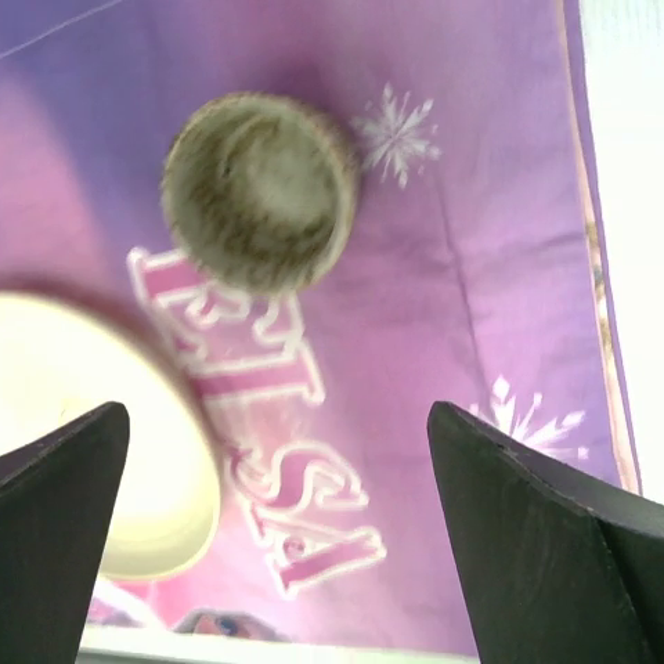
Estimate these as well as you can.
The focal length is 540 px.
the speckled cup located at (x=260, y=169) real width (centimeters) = 7.1
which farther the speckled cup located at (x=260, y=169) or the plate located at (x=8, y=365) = plate
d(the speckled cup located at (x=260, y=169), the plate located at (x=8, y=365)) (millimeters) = 198
